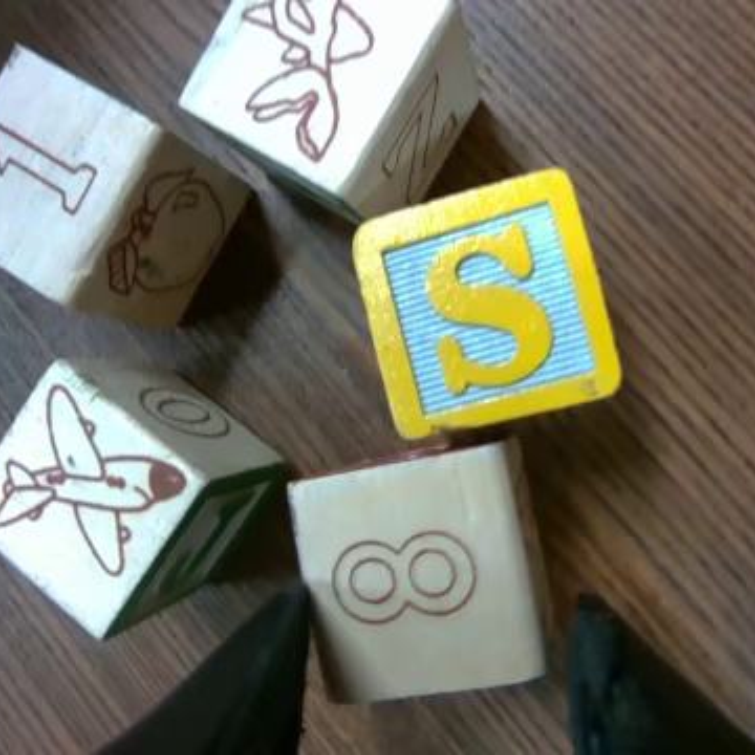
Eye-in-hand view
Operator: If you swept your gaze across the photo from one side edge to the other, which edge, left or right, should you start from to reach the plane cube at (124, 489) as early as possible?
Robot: left
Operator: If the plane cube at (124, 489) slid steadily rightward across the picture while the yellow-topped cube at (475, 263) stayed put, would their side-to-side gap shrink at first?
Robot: yes
